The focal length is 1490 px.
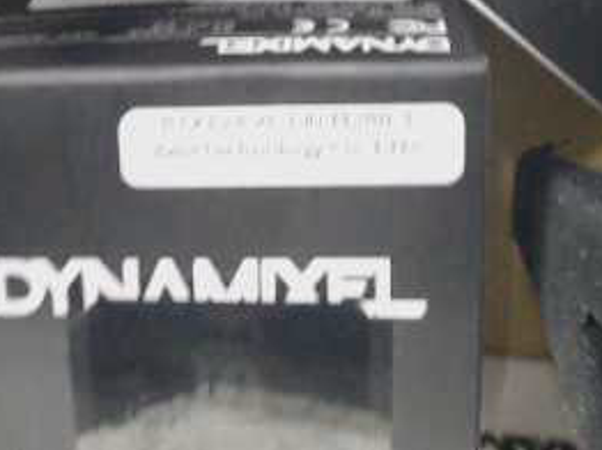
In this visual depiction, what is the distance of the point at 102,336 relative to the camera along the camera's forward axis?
0.519ft

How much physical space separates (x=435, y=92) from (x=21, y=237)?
45mm

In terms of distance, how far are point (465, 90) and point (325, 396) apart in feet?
0.120

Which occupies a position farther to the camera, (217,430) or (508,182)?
(508,182)

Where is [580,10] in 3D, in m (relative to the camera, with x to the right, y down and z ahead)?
(0.026, -0.020, 0.142)

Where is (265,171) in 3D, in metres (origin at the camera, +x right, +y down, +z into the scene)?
(-0.004, -0.005, 0.150)

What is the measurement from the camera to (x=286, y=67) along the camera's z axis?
0.148 meters

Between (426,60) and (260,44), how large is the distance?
0.017 meters

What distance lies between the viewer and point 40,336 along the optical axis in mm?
158

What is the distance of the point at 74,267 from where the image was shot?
155 mm

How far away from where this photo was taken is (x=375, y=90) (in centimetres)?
14.8

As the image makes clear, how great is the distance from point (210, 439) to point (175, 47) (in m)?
0.043

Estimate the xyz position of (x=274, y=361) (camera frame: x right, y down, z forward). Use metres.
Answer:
(-0.003, 0.014, 0.159)

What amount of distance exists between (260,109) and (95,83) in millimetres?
17

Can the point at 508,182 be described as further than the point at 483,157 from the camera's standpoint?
Yes

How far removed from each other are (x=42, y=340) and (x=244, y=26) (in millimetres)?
40

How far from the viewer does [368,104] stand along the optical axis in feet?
0.485

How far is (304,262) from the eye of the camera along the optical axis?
15.4cm

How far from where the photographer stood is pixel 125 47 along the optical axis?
0.154m

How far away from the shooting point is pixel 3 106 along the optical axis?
14.9 cm
